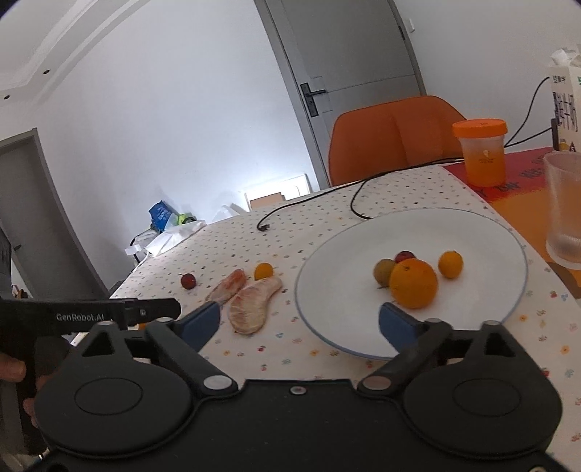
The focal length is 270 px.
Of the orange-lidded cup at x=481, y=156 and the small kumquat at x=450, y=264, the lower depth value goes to the small kumquat.
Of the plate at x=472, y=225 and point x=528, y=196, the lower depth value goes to the plate at x=472, y=225.
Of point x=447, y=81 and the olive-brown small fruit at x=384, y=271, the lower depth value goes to the olive-brown small fruit at x=384, y=271.
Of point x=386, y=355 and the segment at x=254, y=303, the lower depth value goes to point x=386, y=355.
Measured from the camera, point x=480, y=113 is 92.4 cm away.
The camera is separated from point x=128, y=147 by 181.4 cm.
